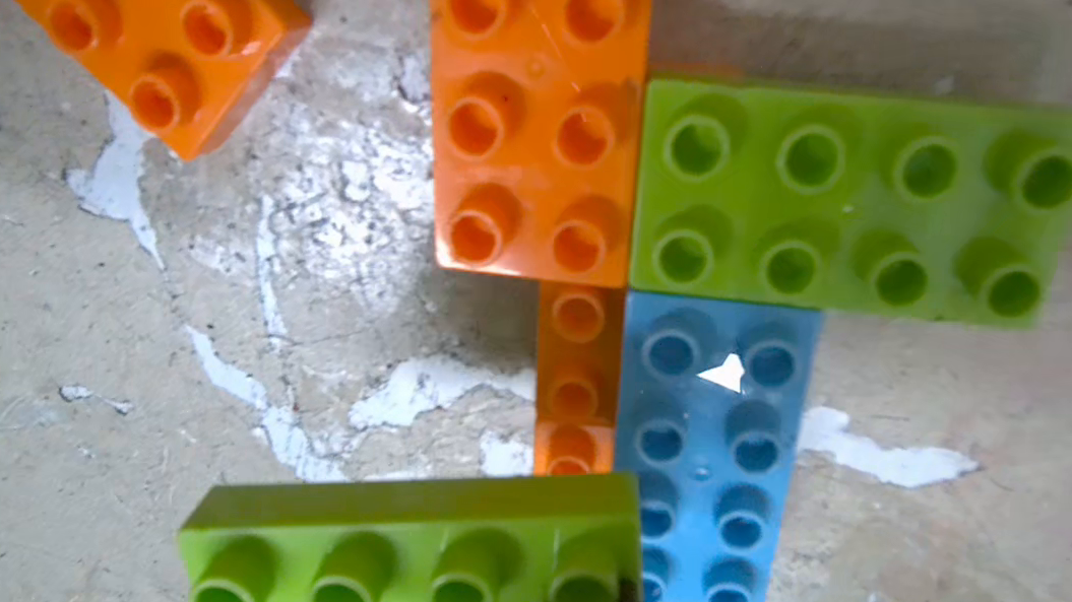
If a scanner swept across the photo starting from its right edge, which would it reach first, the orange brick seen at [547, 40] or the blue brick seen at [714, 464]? the blue brick
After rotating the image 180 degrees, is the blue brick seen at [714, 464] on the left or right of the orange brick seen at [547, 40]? left
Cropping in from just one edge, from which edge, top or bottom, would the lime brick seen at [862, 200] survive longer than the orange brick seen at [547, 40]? top
